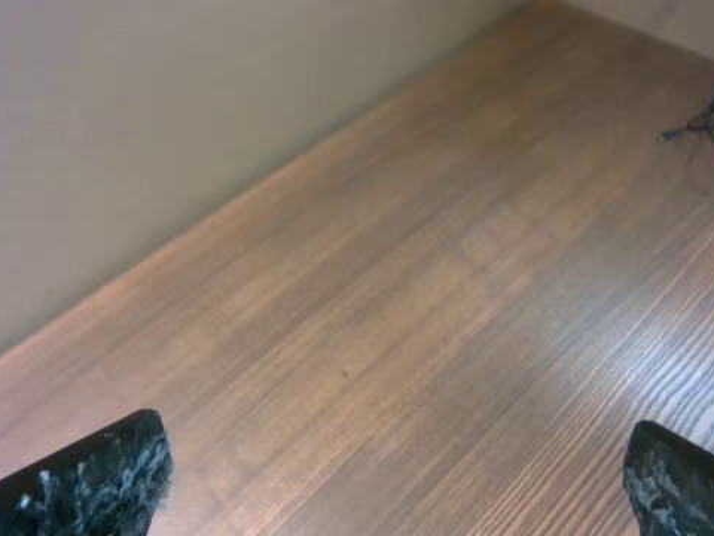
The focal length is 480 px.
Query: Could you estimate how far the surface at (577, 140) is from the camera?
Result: Looks like 68 cm.
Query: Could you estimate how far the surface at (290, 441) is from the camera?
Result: Looks like 50 cm.
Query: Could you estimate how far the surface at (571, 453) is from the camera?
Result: Looks like 45 cm.
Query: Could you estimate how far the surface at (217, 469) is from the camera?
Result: Looks like 49 cm.
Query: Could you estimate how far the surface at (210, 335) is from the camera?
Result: Looks like 58 cm.
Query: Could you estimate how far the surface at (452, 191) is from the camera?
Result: Looks like 66 cm.
